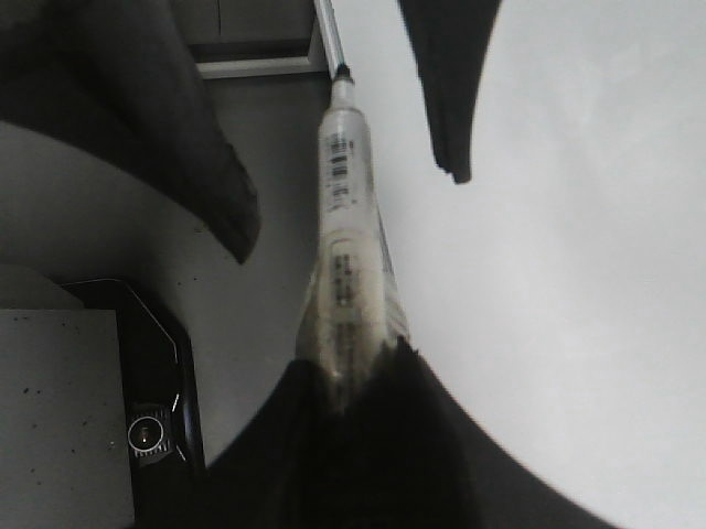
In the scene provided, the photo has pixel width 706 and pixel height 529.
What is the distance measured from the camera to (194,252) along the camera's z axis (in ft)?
3.351

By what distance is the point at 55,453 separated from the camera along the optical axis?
23.24 inches

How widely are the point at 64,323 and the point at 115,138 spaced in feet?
2.039

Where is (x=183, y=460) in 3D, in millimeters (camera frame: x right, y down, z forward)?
(-261, 329, 862)

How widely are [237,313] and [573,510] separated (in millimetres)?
976

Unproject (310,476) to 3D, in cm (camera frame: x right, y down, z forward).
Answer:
(-0.5, 3.0, 7.2)

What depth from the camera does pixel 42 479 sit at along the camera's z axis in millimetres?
560

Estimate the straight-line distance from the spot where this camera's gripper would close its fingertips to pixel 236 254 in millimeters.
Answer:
58

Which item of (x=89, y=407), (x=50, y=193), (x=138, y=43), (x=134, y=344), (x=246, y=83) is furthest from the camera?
(x=246, y=83)

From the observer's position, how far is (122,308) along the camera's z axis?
33.83 inches

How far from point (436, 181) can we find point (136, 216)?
30.58 inches

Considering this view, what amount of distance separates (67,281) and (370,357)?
0.977m

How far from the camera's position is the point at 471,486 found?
6.8 cm

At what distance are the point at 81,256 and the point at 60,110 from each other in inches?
37.81

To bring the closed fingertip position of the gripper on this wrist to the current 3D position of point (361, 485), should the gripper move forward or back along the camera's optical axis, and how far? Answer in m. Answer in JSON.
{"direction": "back", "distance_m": 0.024}

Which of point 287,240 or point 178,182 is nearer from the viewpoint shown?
point 178,182

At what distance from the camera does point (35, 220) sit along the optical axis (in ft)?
3.186

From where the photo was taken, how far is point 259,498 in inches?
2.62

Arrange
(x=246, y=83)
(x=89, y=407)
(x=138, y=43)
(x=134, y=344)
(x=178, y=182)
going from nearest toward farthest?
(x=138, y=43), (x=178, y=182), (x=89, y=407), (x=134, y=344), (x=246, y=83)

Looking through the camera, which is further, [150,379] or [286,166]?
[286,166]

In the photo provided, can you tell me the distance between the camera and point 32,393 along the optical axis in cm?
57.1

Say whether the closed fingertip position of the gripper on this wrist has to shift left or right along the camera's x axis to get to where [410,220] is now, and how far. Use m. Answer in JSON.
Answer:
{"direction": "right", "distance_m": 0.040}

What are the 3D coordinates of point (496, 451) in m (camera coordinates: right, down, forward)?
(0.021, 0.028, 0.078)

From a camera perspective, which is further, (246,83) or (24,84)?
(246,83)

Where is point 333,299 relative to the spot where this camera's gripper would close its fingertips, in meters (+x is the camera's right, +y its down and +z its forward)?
(-0.007, -0.021, 0.011)

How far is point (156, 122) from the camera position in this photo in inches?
4.55
